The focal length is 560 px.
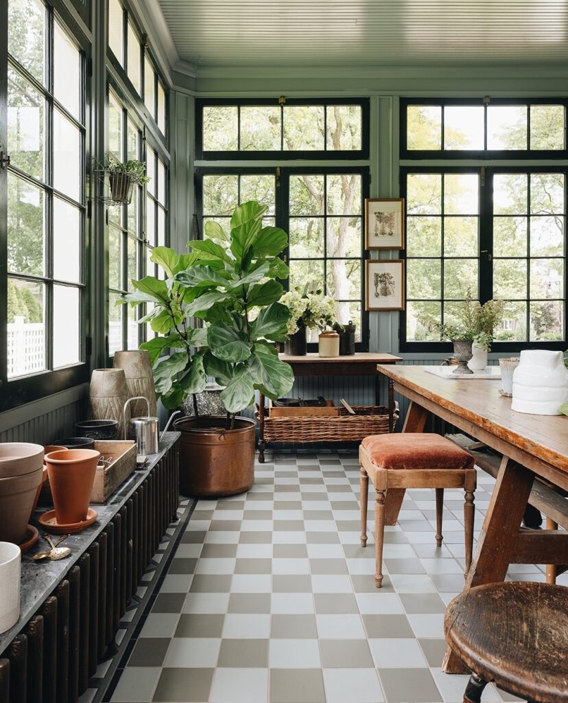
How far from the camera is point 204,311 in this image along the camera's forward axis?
342 centimetres

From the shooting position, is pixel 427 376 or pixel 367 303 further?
pixel 367 303

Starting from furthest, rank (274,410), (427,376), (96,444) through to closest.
(274,410)
(427,376)
(96,444)

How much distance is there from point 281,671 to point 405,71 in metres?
5.09

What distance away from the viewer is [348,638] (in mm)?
2020

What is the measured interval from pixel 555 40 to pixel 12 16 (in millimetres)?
4505

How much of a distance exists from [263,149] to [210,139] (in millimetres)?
512

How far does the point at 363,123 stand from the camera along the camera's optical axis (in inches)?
208

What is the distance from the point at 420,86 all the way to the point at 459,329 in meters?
3.03

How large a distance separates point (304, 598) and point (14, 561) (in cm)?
146

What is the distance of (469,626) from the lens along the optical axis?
3.67ft

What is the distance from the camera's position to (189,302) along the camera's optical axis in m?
3.54

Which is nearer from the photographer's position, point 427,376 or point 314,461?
point 427,376

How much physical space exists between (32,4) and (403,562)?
291 cm

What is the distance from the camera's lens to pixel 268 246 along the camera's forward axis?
3438 mm

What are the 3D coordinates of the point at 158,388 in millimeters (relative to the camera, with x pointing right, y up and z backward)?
(-743, -218, -3334)

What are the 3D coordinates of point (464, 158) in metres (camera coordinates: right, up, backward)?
(1.70, 1.81, -5.28)

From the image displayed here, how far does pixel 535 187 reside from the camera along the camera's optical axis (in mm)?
5348

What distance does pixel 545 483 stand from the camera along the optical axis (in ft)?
8.11

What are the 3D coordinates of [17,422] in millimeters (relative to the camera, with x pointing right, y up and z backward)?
(-982, -262, -2070)

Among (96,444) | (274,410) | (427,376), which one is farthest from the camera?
(274,410)

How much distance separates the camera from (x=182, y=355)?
3467 millimetres

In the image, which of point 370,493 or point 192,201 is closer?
point 370,493
